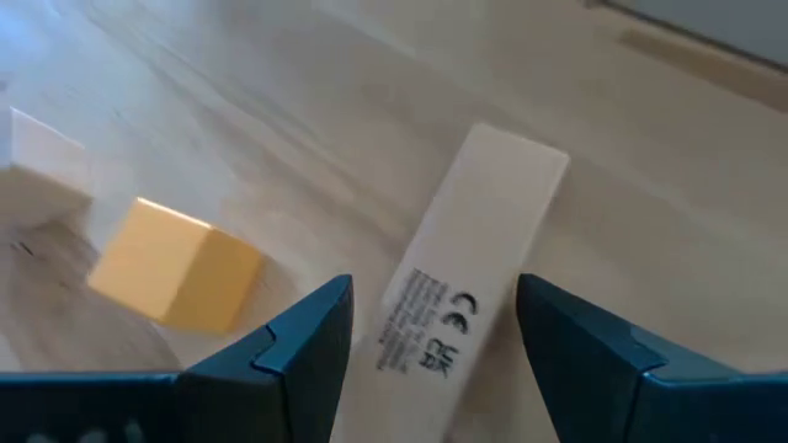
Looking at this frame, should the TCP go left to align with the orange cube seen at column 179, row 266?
Yes
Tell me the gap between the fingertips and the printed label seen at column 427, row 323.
10 millimeters
